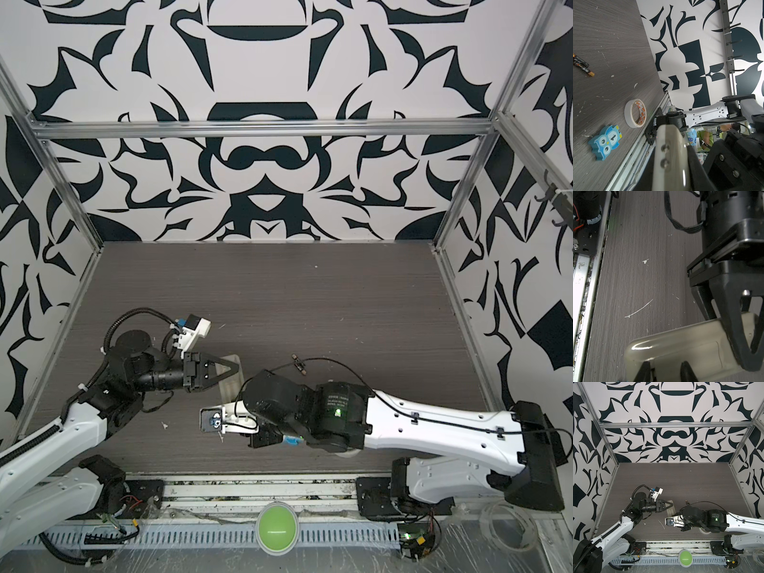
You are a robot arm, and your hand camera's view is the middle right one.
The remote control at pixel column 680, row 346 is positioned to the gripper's right.
